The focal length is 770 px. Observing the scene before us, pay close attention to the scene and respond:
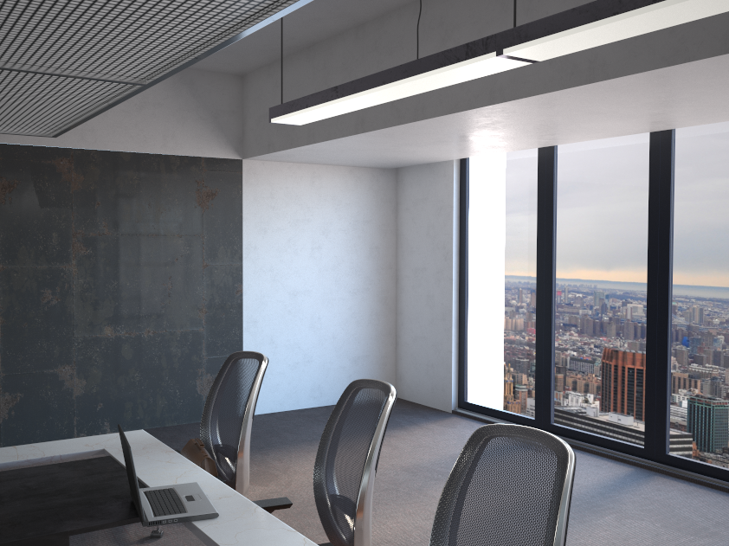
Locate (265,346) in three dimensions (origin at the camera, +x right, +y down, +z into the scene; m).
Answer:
(-1.00, 0.74, 7.71)

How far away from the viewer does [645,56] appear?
3.70 meters

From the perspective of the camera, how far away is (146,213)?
6990mm

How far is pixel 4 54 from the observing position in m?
2.42

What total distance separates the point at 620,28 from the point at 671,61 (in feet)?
3.63

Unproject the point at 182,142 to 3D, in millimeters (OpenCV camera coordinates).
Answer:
(-1707, -1224, 7155)

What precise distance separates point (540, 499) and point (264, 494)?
136 inches

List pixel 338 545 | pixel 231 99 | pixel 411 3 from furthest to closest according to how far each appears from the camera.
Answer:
pixel 231 99 > pixel 411 3 > pixel 338 545

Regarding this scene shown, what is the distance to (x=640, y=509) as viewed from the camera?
5.01 m

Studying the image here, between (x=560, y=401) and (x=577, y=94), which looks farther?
(x=560, y=401)

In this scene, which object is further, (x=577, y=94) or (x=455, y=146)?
(x=455, y=146)

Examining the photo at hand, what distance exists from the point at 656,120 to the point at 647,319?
1.62 m

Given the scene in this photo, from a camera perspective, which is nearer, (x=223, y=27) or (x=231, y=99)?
(x=223, y=27)

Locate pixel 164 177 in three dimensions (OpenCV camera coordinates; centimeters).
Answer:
(-186, -88, 707)

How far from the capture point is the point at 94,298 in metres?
6.76

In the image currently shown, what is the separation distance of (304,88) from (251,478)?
10.5 ft

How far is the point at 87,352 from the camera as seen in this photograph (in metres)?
6.74

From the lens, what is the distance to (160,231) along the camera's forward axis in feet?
23.2

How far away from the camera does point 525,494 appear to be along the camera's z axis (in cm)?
215

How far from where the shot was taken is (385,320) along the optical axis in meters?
8.52

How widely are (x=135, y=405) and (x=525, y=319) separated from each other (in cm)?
366

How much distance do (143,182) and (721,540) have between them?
5336 millimetres

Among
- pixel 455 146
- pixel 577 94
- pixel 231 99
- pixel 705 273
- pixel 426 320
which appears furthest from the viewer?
pixel 426 320
